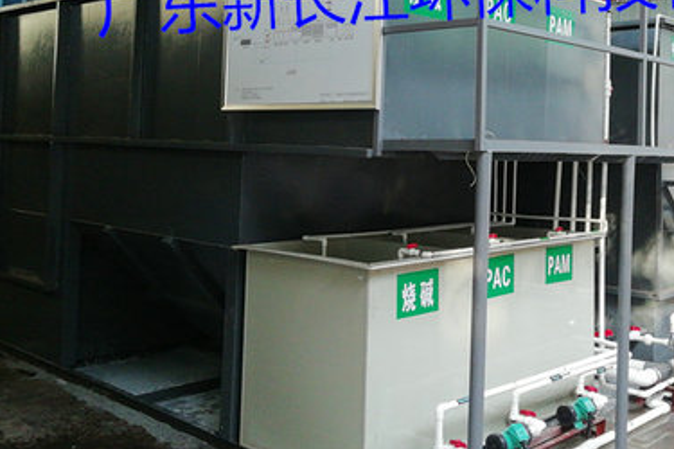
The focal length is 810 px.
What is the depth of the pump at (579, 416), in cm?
440.6
